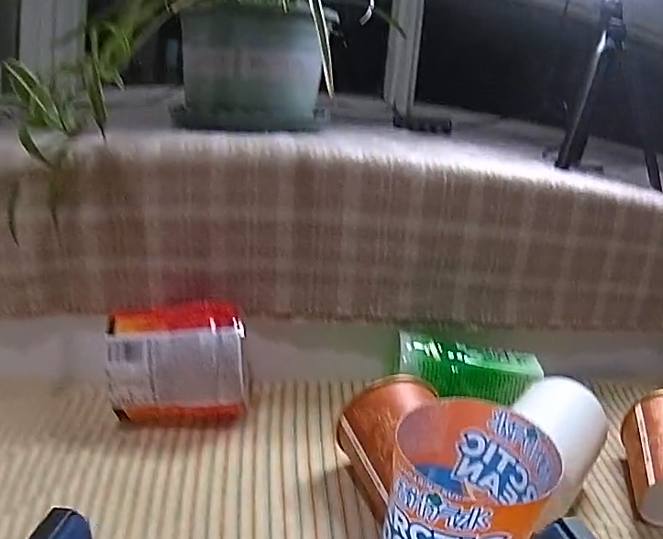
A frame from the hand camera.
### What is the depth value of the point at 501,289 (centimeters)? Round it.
around 47cm

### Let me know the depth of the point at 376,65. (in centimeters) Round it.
around 118cm

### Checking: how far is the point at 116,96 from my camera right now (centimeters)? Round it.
around 107cm

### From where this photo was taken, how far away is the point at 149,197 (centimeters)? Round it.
around 40cm

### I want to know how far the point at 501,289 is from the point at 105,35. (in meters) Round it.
around 0.37m

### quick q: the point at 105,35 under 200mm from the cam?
no

